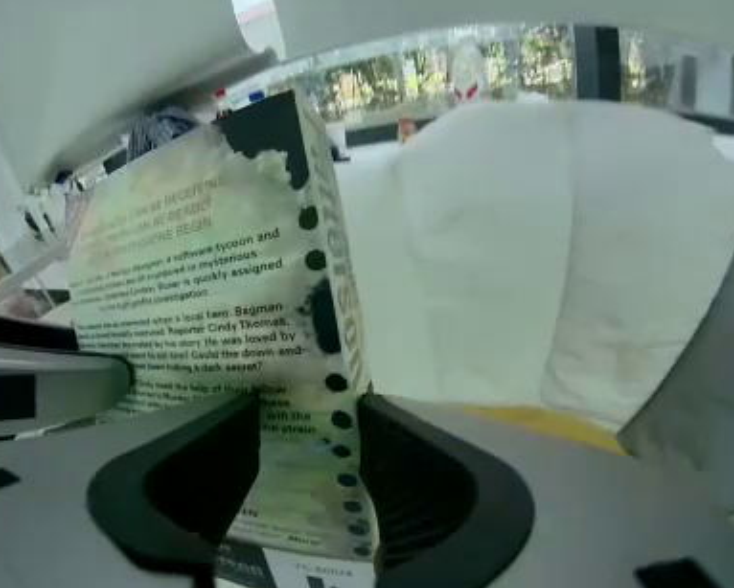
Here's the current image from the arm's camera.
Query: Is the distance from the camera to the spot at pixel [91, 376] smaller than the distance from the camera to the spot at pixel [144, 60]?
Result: Yes.
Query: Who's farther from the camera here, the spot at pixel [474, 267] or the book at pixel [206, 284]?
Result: The spot at pixel [474, 267].
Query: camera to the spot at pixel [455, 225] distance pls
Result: 34.5 cm.
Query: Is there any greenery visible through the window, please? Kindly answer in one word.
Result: Yes
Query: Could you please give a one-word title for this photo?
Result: Book
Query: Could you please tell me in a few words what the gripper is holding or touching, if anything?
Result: A paperback book
